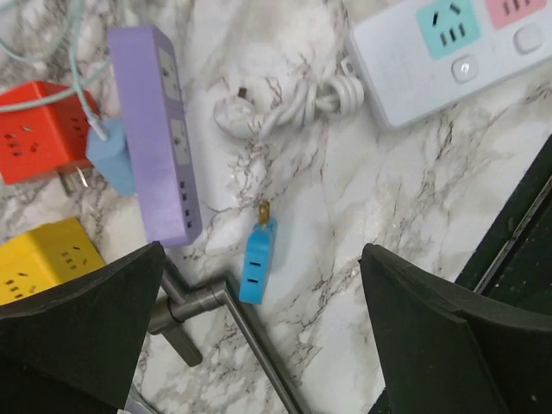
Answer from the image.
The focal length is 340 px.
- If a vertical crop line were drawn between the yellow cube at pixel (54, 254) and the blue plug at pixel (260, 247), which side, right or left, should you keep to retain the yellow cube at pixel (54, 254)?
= left
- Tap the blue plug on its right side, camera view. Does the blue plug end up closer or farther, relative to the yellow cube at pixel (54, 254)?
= closer
